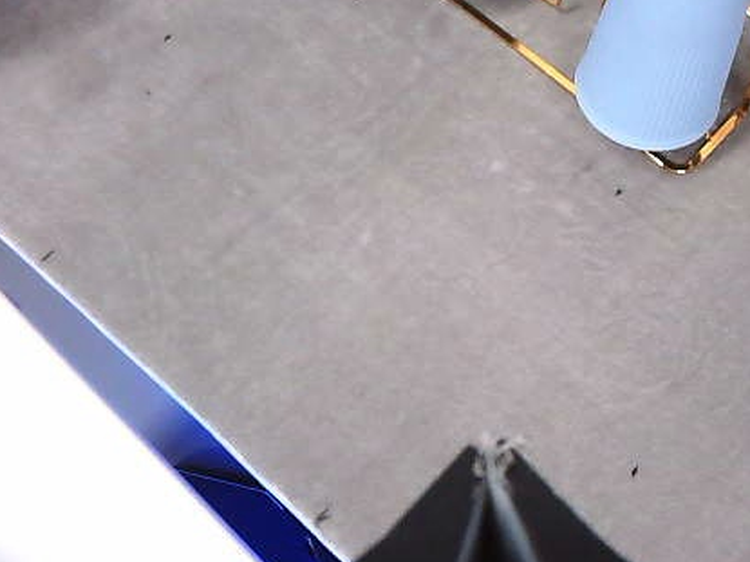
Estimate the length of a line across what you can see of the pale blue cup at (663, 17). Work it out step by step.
True span ≈ 6.5 cm
Endpoints: (608, 2), (738, 39)
Span in the image = √((738 − 608)² + (39 − 2)²) = 135 px
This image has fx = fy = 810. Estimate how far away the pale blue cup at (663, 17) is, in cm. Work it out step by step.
Distance from the camera = focal length × true span / span in the image = 810 × 6.5 / 135 = 39.0 cm
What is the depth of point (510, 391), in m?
0.440
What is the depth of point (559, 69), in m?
0.513
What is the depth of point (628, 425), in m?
0.435
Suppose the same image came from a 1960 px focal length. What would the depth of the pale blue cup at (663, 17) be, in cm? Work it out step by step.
Distance from the camera = focal length × true span / span in the image = 1960 × 6.5 / 135 = 94.4 cm
